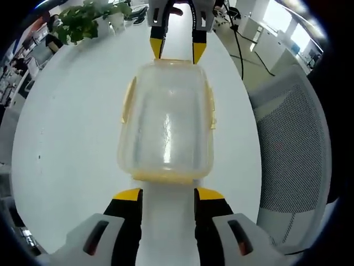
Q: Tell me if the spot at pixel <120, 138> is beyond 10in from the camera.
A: no
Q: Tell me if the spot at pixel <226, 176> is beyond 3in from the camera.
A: yes
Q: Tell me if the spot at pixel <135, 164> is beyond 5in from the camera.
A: yes
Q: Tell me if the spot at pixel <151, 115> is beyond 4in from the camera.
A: yes
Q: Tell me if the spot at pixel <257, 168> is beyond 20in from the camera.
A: no
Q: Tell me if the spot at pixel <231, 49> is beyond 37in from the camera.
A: yes
